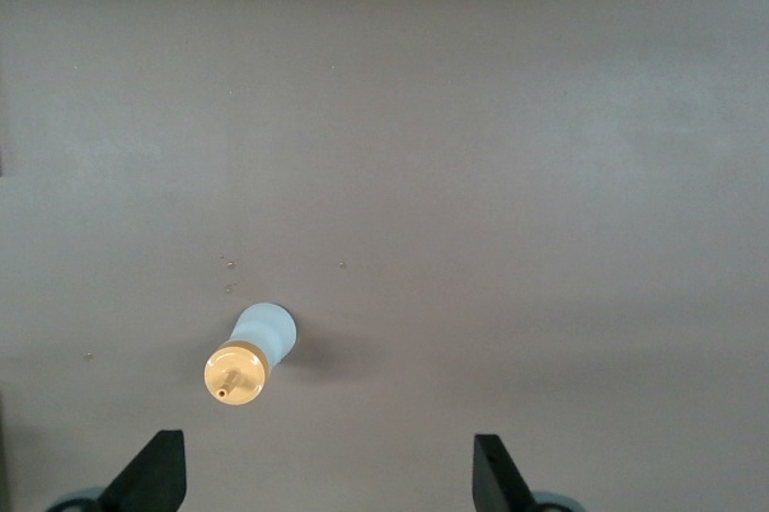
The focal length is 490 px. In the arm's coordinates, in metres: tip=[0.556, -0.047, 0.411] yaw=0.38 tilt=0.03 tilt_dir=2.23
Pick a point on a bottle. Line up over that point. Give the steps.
Bottle: at (239, 367)
Going straight down, the gripper lands at: (356, 286)
Offset right in the image ≈ -0.098 m
Offset up in the image ≈ -0.049 m
Image right, in the arm's axes = (cos(yaw), sin(yaw)) = (cos(0.38), sin(0.38)) = (0.929, 0.371)
Image up, in the arm's axes = (-sin(yaw), cos(yaw)) = (-0.371, 0.929)
Move = offset right × image right + offset up × image up = -0.098 × (0.929, 0.371) + (-0.049) × (-0.371, 0.929) = (-0.073, -0.082) m
New position = tip + move = (0.556, -0.047) + (-0.073, -0.082) = (0.483, -0.129) m
Length of the move = √((-0.073)² + (-0.082)²) = 0.110 m
Already lined up (within 0.02 m)? 0.110 ≥ 0.02, so no
